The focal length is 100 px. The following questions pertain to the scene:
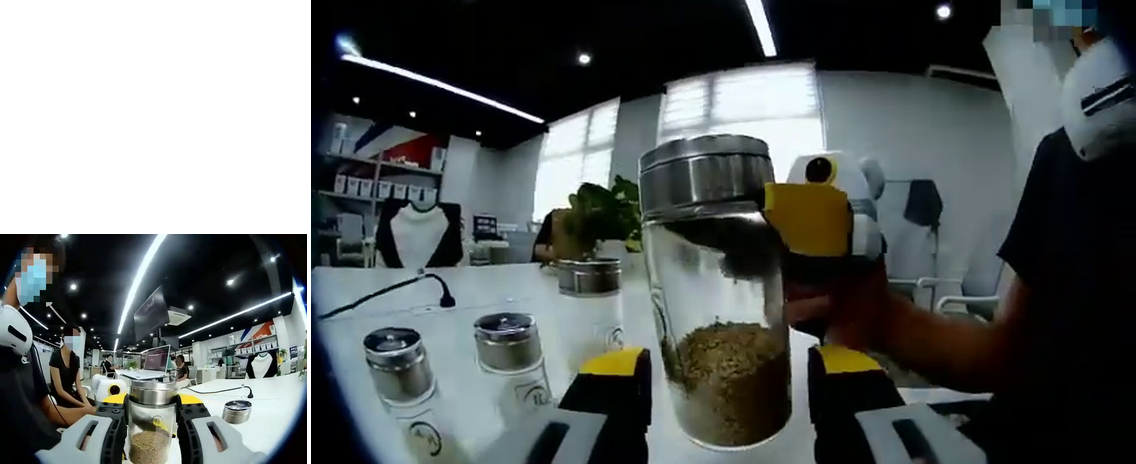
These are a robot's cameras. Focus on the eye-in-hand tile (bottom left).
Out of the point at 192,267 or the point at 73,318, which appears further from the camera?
the point at 73,318

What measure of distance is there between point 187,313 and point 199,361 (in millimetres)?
3140

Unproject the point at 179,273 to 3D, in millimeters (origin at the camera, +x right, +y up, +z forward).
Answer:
(643, 1785, 1855)

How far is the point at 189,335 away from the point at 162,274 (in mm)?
4092

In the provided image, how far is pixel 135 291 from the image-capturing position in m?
2.05

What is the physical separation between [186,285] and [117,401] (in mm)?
2914

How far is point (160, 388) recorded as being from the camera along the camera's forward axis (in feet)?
0.29

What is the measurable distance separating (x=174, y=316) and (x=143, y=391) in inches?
132.45

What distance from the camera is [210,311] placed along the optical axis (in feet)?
10.57

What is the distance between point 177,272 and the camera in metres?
1.80

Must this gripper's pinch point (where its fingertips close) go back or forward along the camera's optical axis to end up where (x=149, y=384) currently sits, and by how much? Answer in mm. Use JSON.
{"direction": "back", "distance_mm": 36}

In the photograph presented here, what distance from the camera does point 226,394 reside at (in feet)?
1.47

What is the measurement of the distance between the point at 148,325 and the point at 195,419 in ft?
2.97

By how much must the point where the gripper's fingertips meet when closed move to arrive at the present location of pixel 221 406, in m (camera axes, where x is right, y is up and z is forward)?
(0.290, -0.195, 0.182)

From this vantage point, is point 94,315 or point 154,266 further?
point 94,315

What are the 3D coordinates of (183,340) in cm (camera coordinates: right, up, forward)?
(184.6, 50.8, 584.5)

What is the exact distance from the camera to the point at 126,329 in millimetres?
5112

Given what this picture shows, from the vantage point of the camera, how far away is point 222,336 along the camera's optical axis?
4560 mm

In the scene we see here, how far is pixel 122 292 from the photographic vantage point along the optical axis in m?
2.50

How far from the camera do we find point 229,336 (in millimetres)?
4271

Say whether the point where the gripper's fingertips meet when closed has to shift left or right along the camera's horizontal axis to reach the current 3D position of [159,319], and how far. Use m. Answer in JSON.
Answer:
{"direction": "right", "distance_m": 0.043}

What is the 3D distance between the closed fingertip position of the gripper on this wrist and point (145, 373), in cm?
76.7

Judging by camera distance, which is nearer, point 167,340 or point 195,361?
point 167,340

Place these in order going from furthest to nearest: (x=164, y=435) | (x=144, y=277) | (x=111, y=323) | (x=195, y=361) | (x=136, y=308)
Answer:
(x=195, y=361) > (x=111, y=323) > (x=136, y=308) > (x=144, y=277) > (x=164, y=435)

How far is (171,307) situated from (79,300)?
3141mm

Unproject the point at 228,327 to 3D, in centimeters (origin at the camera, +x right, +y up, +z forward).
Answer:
(400.7, 115.7, 415.0)

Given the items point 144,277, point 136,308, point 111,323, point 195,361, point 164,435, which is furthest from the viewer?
point 195,361
